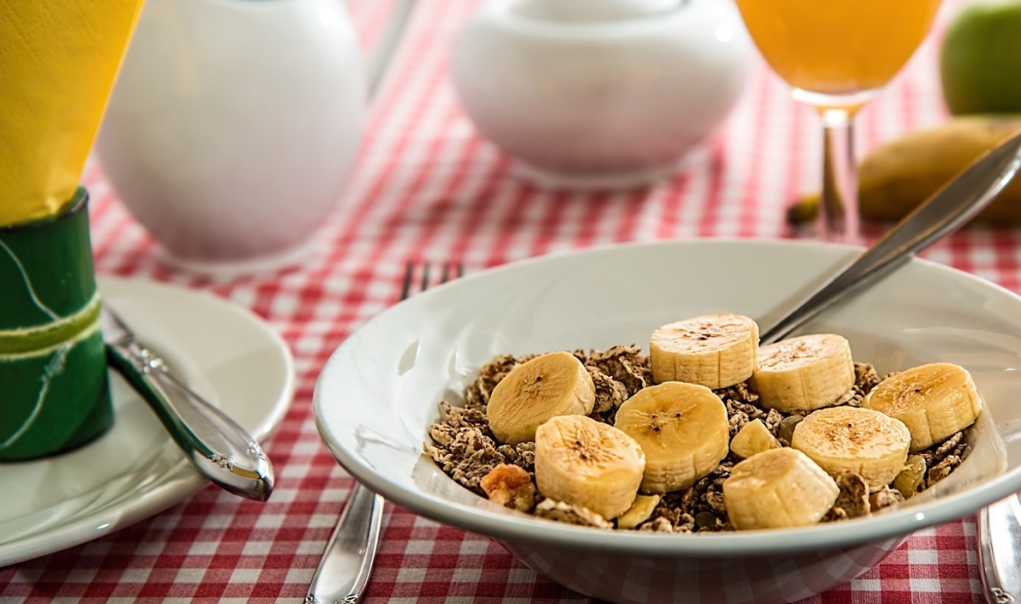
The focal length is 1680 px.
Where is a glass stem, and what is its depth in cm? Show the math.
Pixel: (838, 178)
Opposite edges: (837, 109), (841, 242)
Span in pixels = √((841 − 837)² + (242 − 109)²) = 133 px
Real span ≈ 5.3 cm
Distance = focal length × real span ÷ span in pixels = 1680 × 5.3 ÷ 133 = 66.9 cm
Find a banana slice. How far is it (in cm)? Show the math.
Pixel: (676, 433)
Opposite edges: (660, 384), (693, 483)
Span in pixels = √((693 − 660)² + (483 − 384)²) = 104 px
Real span ≈ 2.8 cm
Distance = focal length × real span ÷ span in pixels = 1680 × 2.8 ÷ 104 = 45.2 cm
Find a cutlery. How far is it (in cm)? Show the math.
Pixel: (189, 416)
Opposite edges: (103, 304), (267, 498)
Span in pixels = √((267 − 103)² + (498 − 304)²) = 254 px
Real span ≈ 7.8 cm
Distance = focal length × real span ÷ span in pixels = 1680 × 7.8 ÷ 254 = 51.6 cm
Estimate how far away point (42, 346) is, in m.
0.536
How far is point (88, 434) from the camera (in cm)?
55.4
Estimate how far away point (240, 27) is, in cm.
67.6
